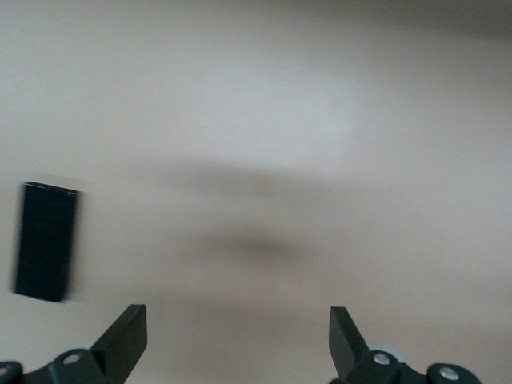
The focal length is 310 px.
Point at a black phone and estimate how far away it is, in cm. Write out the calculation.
Position in the image: (49, 208)
Opposite edges: (19, 239), (72, 245)
Apparent size = √((72 − 19)² + (245 − 239)²) = 53 px
True size ≈ 7.3 cm
Depth = focal length × true size / apparent size = 310 × 7.3 / 53 = 42.7 cm
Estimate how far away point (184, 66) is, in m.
0.376
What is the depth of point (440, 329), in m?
0.415
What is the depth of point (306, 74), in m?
0.371
